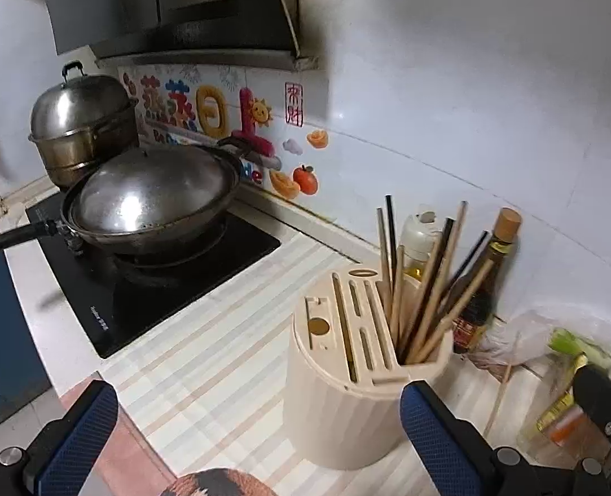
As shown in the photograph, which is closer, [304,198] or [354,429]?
[354,429]

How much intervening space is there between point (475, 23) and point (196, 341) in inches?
23.50

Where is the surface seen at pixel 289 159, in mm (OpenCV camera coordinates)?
(-28, -176, 669)

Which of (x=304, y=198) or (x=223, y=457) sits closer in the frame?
(x=223, y=457)

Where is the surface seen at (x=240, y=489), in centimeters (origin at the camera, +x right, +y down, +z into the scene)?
(-6.8, 28.2, 32.8)

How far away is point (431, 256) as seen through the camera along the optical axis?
29.0cm

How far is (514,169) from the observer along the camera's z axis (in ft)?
1.279

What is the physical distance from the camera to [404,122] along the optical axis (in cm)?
47.1

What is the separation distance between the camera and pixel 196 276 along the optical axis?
1.985ft

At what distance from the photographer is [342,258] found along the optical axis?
0.667m

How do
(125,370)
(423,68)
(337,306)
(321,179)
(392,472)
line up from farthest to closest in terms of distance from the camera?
(321,179) > (125,370) > (423,68) > (392,472) > (337,306)

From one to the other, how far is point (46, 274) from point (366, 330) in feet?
2.234

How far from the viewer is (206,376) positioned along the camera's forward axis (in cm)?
44.9

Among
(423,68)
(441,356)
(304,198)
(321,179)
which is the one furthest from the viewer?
(304,198)

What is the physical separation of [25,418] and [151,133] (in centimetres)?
129.4

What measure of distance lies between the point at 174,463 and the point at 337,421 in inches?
9.12

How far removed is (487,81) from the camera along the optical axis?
35.7 centimetres

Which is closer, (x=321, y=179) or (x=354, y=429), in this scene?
(x=354, y=429)

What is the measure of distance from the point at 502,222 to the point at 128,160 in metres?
0.590

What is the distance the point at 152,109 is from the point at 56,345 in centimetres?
75.0

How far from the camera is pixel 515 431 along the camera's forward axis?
0.389m

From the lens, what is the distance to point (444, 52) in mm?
374

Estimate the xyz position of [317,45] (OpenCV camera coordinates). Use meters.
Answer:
(0.030, -0.325, 0.489)
